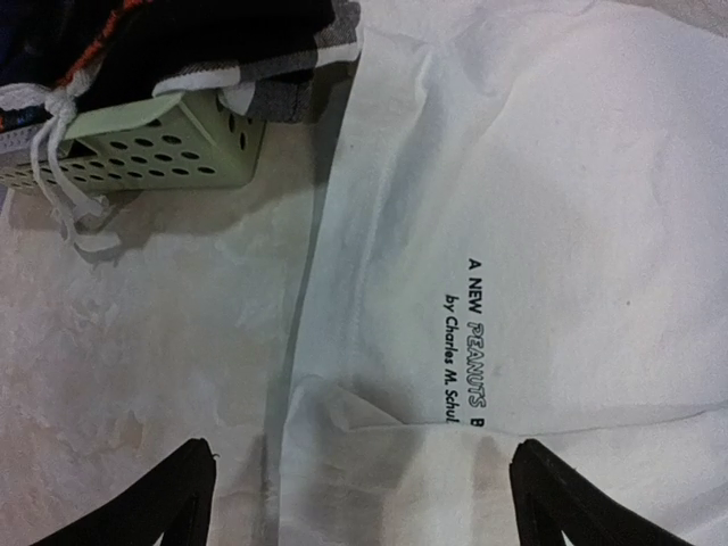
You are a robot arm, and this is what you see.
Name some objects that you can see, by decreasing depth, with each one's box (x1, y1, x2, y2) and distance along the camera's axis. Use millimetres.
1. white cloth: [293, 1, 728, 433], 167 mm
2. white cloth: [280, 379, 728, 546], 149 mm
3. green plastic basket: [0, 91, 265, 195], 138 mm

